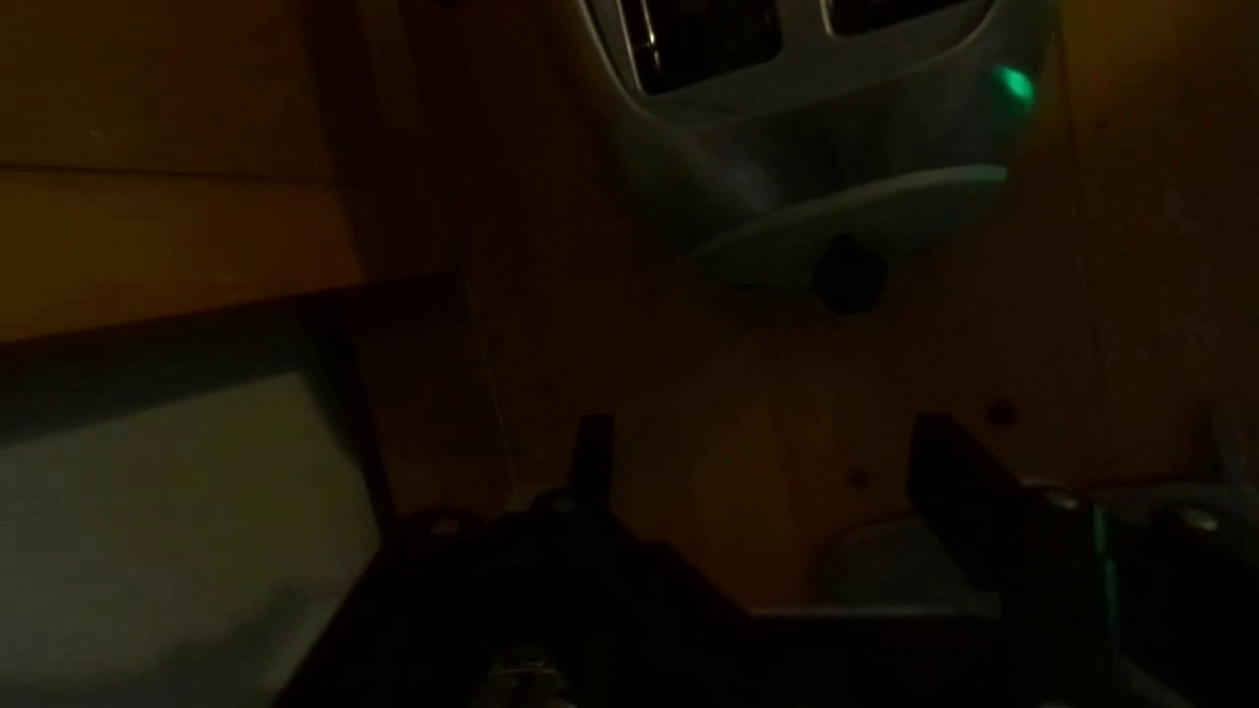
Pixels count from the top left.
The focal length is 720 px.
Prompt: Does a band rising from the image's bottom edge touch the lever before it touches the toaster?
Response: yes

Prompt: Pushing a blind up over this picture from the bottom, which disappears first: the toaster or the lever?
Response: the lever

